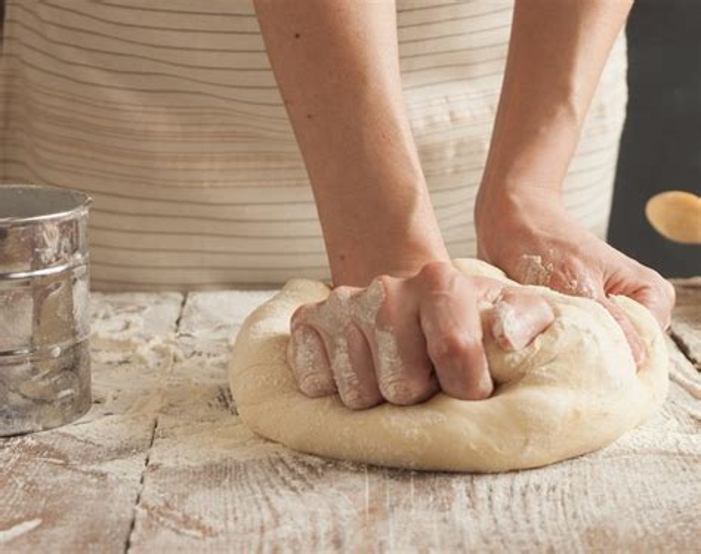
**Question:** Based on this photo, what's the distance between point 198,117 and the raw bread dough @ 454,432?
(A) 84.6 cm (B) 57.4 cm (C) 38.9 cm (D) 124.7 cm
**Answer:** (B) 57.4 cm

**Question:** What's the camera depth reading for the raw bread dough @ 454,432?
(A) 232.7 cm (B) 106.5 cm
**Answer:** (B) 106.5 cm

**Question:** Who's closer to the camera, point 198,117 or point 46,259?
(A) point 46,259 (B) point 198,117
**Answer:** (A) point 46,259

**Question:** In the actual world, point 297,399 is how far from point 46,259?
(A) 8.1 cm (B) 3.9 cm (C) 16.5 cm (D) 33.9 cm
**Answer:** (C) 16.5 cm

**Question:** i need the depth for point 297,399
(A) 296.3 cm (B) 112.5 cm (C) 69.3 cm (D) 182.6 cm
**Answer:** (B) 112.5 cm

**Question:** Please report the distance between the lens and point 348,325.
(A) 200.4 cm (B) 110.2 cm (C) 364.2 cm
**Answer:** (B) 110.2 cm

